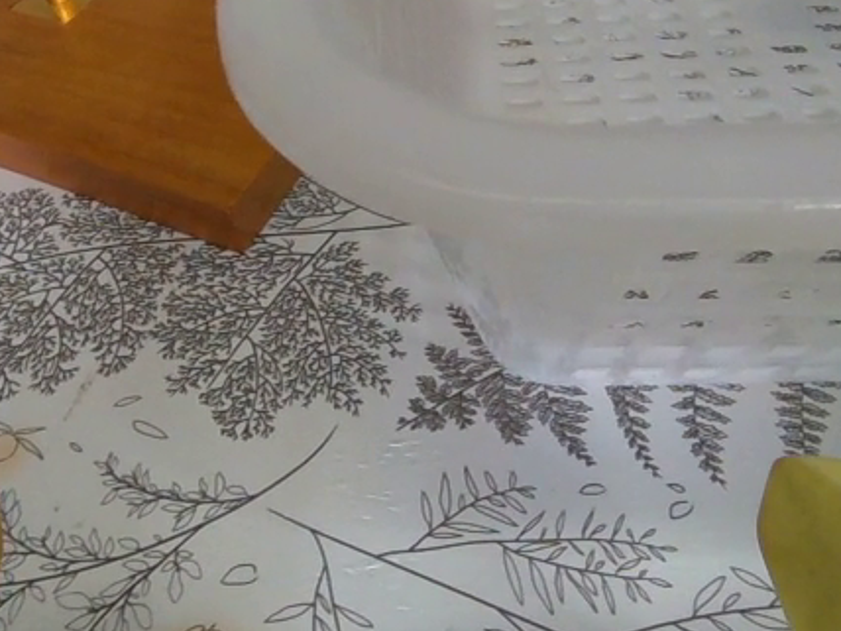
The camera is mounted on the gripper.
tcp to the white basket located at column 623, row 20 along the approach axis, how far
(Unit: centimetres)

17.8 cm.

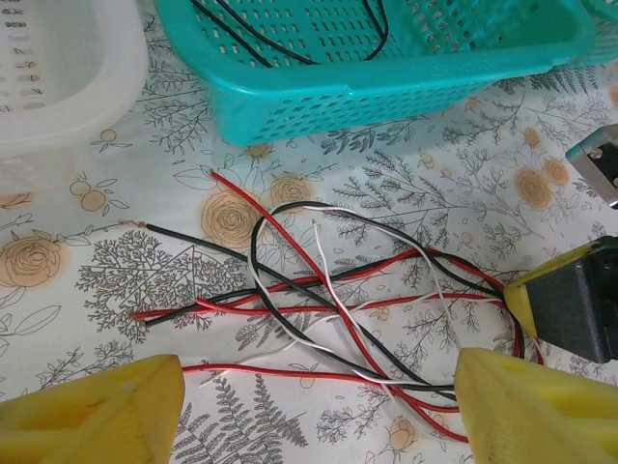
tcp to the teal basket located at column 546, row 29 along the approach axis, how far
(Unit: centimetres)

21.3 cm.

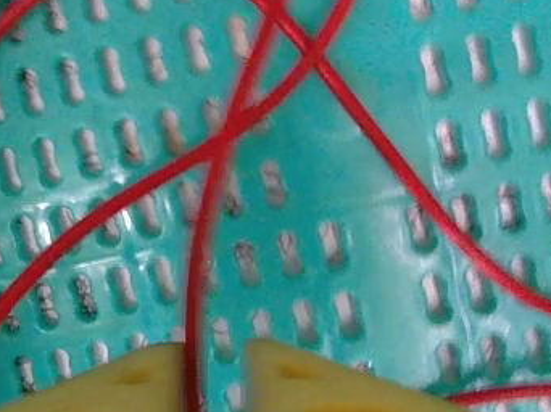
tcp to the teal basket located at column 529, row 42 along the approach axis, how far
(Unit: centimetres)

4.9 cm.

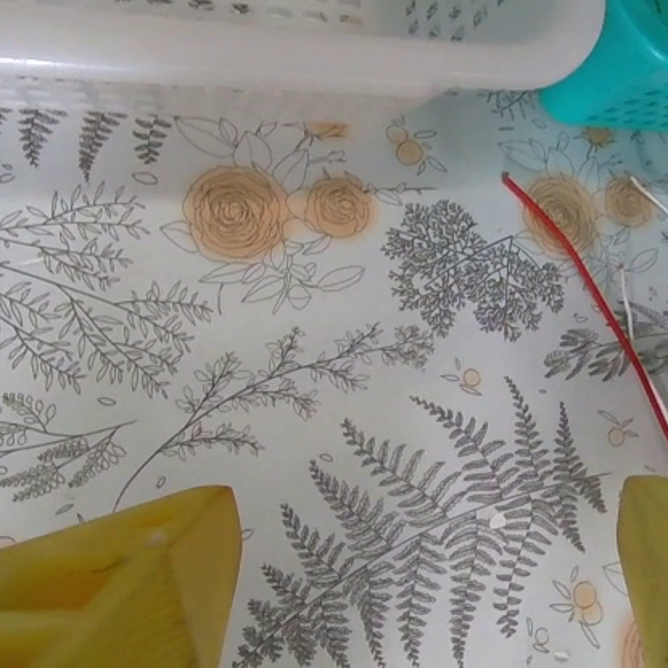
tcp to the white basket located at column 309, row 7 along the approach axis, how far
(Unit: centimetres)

23.2 cm.

